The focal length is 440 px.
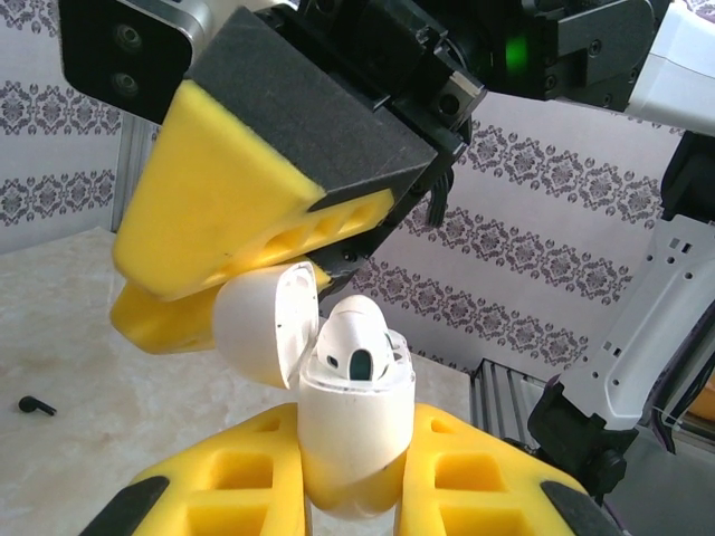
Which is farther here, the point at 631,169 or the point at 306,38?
the point at 631,169

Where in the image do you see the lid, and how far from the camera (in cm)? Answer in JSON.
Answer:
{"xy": [263, 325], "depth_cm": 7.4}

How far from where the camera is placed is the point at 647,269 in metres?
0.381

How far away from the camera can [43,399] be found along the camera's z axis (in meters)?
0.422

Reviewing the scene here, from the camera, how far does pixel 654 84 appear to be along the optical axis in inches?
8.92

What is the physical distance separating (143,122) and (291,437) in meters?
0.857

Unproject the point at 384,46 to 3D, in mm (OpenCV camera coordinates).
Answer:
(9, -61, 117)

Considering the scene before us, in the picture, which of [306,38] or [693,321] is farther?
[693,321]

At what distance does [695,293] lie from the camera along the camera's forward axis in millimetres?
355

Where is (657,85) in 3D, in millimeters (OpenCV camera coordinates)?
(162, -98, 229)

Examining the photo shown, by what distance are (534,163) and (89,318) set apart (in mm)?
665

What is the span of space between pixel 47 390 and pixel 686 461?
2.887ft

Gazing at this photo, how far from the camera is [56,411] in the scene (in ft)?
1.348

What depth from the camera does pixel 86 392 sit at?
447 millimetres

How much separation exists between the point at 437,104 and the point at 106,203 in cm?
84.2

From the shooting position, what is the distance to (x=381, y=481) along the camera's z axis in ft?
0.231

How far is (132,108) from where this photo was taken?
0.160m

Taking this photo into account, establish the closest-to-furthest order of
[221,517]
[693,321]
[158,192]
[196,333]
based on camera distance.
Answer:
[221,517], [158,192], [196,333], [693,321]
